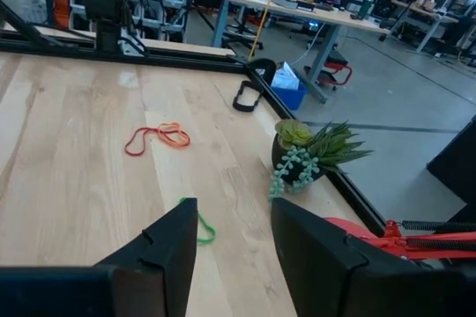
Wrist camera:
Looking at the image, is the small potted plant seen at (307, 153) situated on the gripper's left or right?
For the small potted plant seen at (307, 153), it's right.

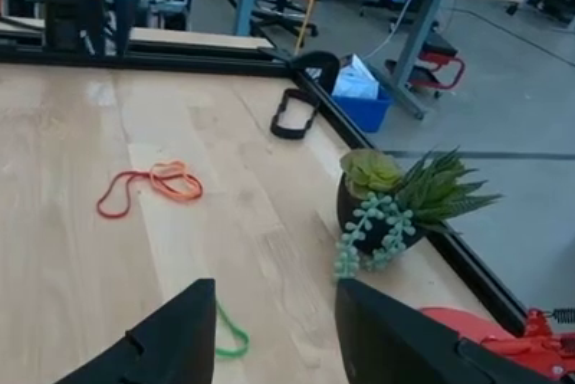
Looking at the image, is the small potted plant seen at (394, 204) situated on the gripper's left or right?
For the small potted plant seen at (394, 204), it's right.

